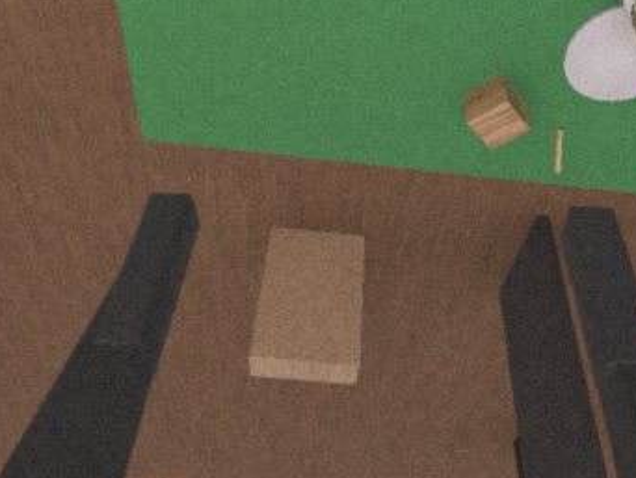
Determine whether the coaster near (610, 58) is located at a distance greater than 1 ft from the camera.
Yes
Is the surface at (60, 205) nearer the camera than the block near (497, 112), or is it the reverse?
block near (497, 112)
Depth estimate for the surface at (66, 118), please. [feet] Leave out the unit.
5.8
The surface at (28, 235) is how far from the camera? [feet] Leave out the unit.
7.4
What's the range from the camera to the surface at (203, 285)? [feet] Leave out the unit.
7.9
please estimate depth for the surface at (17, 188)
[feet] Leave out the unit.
6.7
